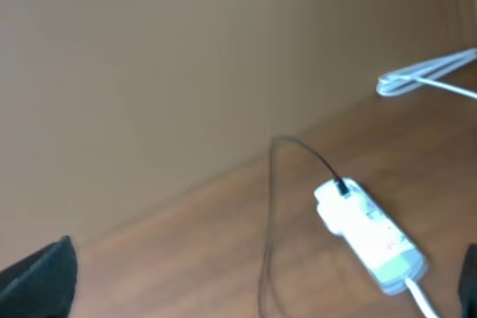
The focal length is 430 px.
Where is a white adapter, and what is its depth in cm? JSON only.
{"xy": [355, 219], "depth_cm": 60.5}
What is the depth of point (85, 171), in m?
0.790
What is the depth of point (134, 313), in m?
0.672
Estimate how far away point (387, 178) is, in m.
0.692
